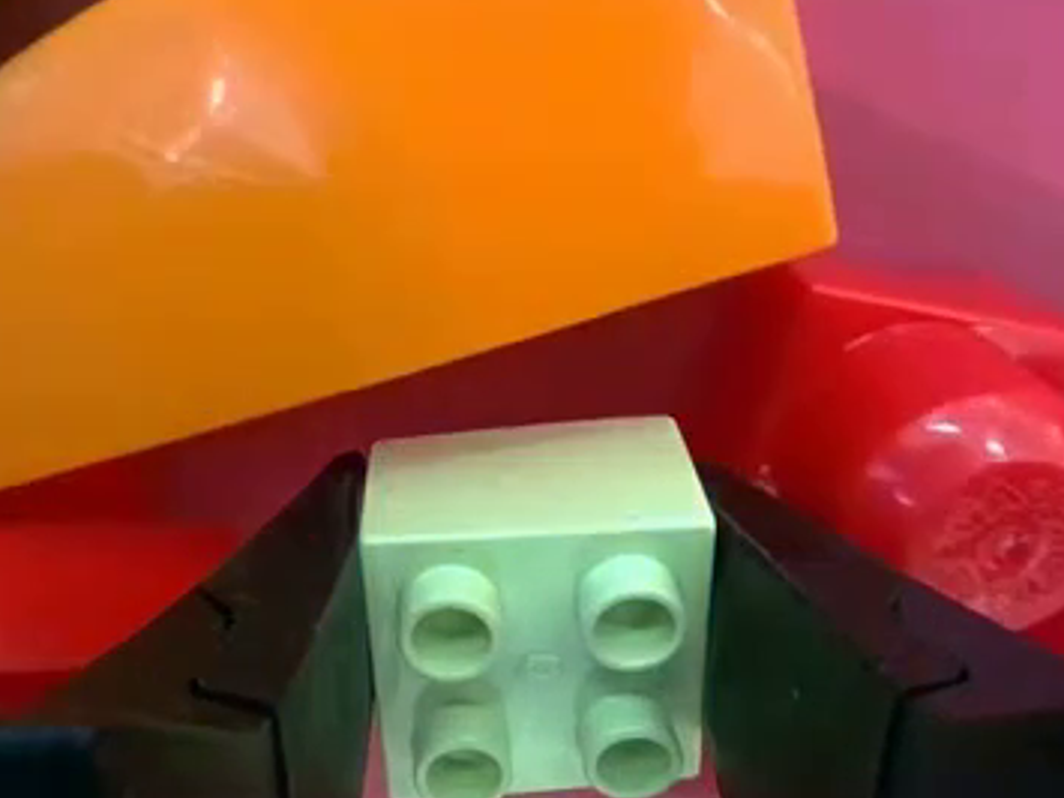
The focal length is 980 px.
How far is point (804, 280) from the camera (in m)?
0.101
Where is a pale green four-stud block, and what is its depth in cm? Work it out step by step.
Pixel: (537, 610)
Edges: (528, 428), (555, 790)
Size in the image = √((555 - 528)² + (790 - 428)²) = 363 px
Physical size ≈ 3.5 cm
Distance from the camera = focal length · physical size / size in the image = 980 · 3.5 / 363 = 9.4 cm
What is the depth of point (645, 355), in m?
0.122
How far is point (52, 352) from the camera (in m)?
0.084
